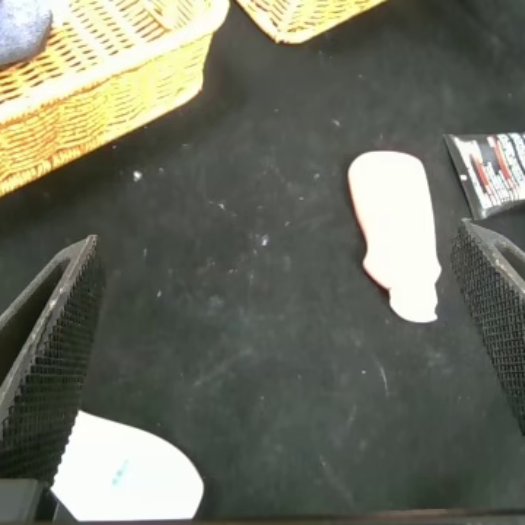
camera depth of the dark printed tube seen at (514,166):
364mm
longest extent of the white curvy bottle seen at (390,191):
115mm
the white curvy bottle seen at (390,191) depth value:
312mm
